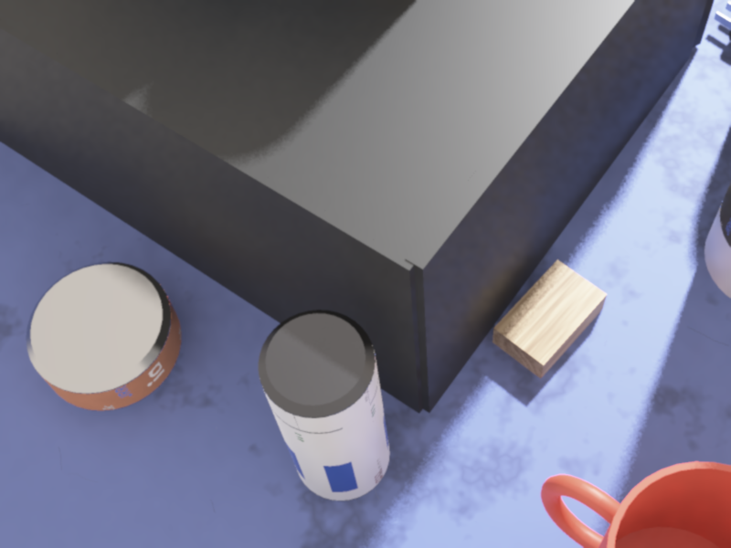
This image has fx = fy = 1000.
the depth at the block seen at (548, 318)?
57.6 centimeters
Guess how far the can seen at (104, 336) is from the lens.
57.4 centimeters
Determine the distance from the mug seen at (651, 508) to the can seen at (104, 336).
31.1 centimeters
Calculate the distance from the spot at pixel (620, 440) to the block seen at (548, 318).
7.9 centimeters
